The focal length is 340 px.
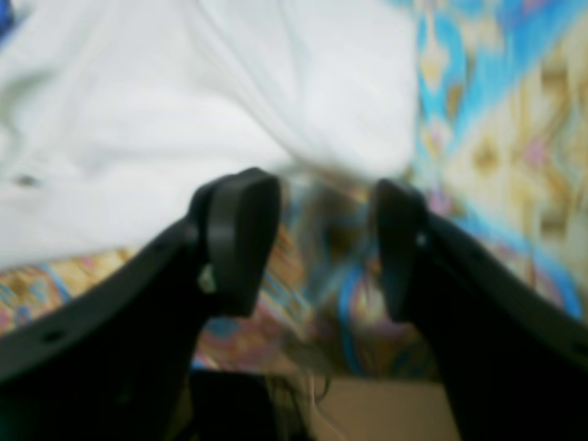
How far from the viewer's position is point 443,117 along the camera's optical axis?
11.8 cm

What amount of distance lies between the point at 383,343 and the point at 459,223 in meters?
0.057

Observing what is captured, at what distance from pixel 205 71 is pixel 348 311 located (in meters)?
0.122

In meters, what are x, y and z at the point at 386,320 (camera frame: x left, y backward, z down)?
(-0.038, -0.134, 0.040)

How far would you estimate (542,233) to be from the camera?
111 millimetres

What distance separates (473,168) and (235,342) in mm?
128

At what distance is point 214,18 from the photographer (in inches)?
5.83

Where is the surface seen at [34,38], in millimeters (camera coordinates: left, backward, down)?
(137, -184, -96)

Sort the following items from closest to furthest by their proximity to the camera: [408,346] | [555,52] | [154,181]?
1. [555,52]
2. [408,346]
3. [154,181]

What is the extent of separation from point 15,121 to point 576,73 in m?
0.266

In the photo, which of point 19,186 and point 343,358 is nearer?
point 343,358

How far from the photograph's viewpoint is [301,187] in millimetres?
141

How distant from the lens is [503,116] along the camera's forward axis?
0.111m

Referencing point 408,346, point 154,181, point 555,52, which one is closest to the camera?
point 555,52

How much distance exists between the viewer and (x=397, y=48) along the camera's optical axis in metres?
0.121

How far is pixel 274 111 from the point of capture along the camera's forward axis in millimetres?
142

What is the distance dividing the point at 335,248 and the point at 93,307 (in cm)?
9.2

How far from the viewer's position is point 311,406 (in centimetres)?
15.2

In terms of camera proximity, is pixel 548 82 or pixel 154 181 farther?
pixel 154 181

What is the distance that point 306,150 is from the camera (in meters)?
0.138

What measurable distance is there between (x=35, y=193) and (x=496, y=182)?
234 mm

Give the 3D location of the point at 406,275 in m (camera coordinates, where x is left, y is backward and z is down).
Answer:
(-0.030, -0.087, 0.014)

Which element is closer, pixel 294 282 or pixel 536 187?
pixel 536 187
